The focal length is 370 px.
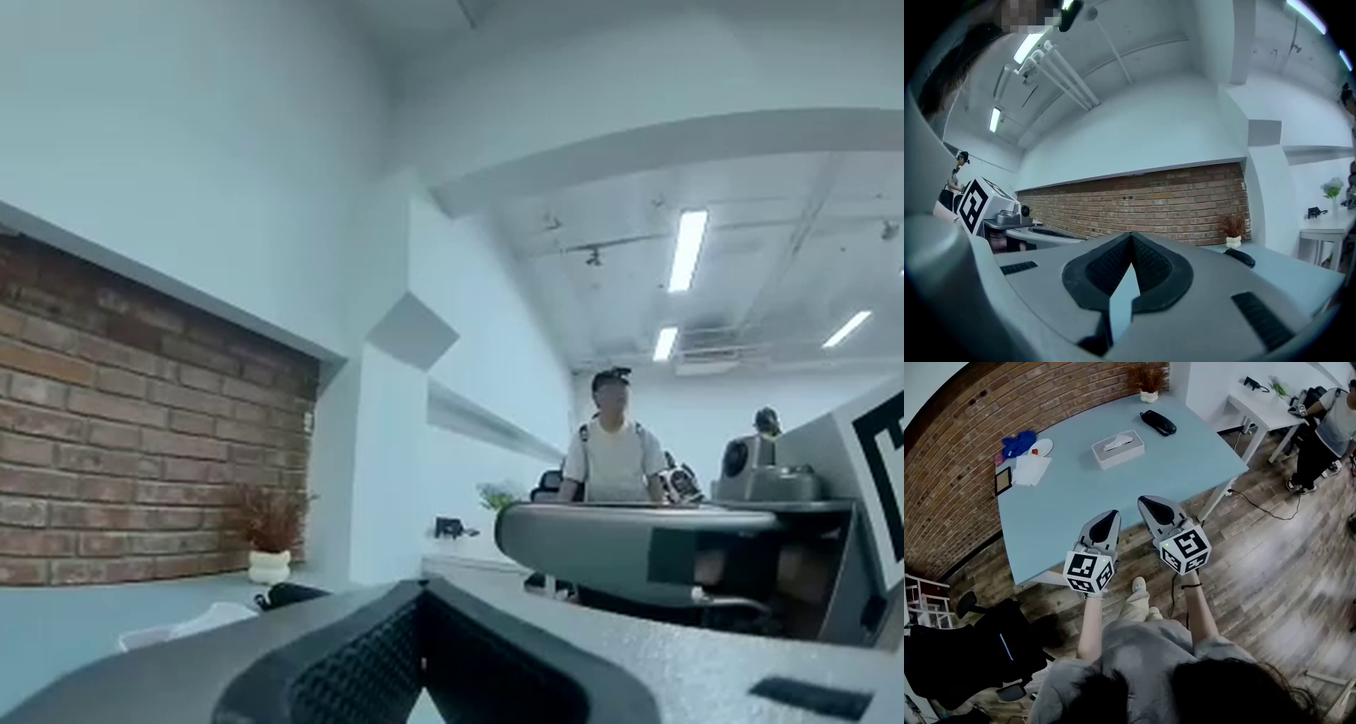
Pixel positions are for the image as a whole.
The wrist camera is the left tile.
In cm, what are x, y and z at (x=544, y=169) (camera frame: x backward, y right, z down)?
(-130.0, 34.8, -71.6)

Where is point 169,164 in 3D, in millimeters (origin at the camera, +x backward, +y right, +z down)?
(-658, -627, -472)

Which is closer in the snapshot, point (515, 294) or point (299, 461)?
point (299, 461)

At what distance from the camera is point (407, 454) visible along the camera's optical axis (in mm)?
1296

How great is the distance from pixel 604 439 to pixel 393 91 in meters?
2.113

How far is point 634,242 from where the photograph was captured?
3.261 meters

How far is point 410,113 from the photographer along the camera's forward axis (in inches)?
63.24

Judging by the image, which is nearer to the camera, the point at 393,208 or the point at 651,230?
the point at 393,208

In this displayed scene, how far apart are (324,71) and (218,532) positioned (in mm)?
1658

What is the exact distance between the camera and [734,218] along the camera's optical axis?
285.2cm

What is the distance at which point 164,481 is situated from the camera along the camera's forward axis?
67.7 centimetres

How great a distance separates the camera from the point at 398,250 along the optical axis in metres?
1.208

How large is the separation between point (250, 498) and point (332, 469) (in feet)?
1.031

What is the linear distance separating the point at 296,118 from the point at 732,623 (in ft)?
4.767

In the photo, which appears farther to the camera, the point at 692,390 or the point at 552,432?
the point at 692,390

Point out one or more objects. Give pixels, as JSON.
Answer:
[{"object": "tissue", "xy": [196, 625]}]

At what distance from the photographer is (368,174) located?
141.7cm

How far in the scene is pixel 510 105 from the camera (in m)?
1.344
